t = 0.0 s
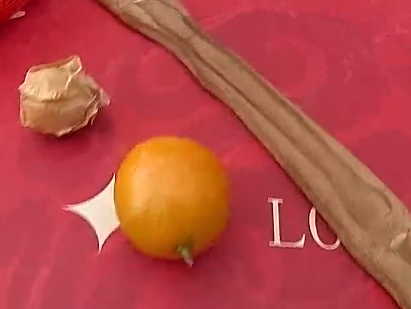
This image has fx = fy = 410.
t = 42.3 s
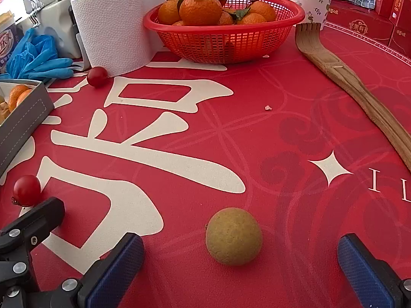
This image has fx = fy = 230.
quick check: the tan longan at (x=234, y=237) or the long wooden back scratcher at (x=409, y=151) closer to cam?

That's the tan longan.

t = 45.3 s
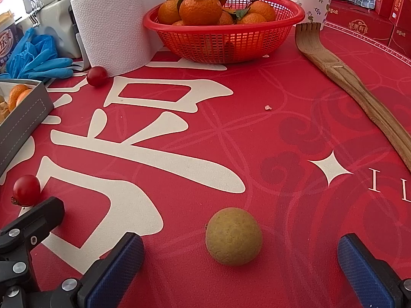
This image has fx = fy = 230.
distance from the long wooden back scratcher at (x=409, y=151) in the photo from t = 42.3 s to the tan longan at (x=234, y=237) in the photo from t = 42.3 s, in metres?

That's roughly 0.141 m.

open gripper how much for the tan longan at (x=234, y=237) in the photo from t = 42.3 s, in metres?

About 0.025 m across.

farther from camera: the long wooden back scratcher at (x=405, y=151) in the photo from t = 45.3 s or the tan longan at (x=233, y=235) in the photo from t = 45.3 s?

It's the long wooden back scratcher.

